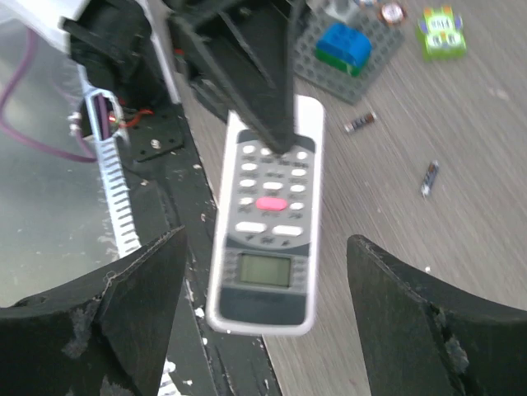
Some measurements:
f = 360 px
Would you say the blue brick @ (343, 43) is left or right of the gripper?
right
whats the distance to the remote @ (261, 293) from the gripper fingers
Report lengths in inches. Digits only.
1.5
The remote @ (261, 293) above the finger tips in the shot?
no
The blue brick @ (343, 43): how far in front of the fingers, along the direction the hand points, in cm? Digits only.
33.0
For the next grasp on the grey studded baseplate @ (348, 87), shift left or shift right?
right
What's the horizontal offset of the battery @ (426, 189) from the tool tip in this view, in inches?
right: 6.9
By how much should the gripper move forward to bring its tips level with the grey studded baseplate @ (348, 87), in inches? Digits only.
12.4
